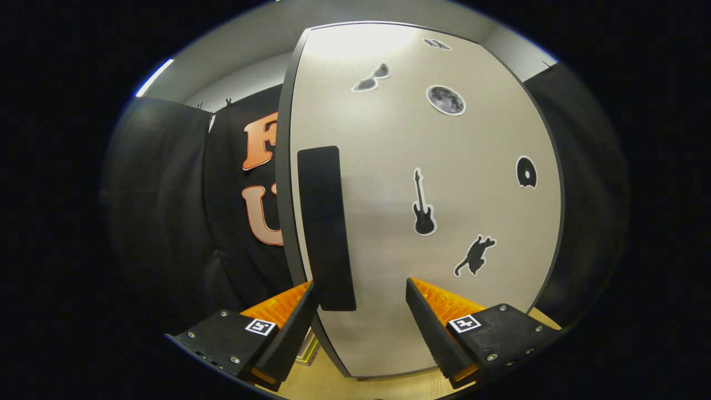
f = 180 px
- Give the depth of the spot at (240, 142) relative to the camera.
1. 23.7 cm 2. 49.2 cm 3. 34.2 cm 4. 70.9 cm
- 4.
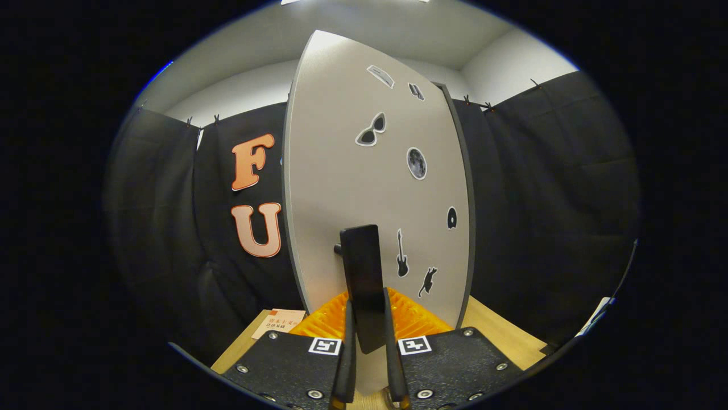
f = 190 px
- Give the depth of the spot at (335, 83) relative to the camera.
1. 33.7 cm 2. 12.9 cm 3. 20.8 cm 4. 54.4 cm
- 2.
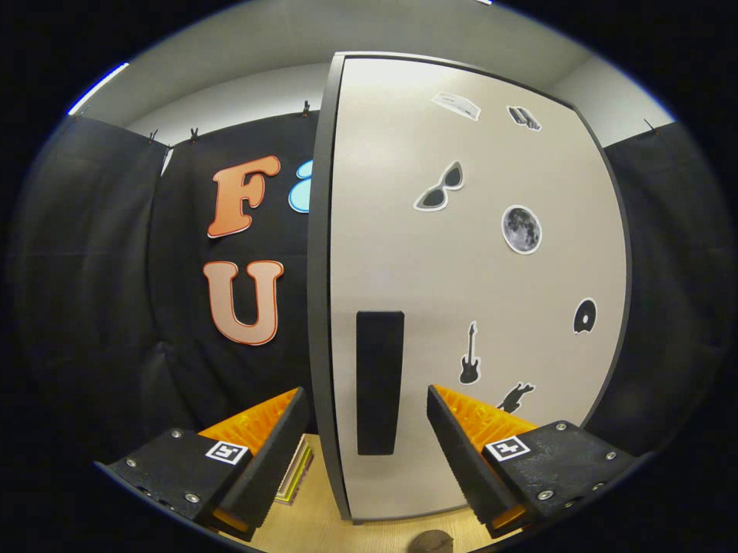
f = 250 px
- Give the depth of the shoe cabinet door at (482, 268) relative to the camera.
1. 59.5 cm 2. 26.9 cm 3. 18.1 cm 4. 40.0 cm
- 3.
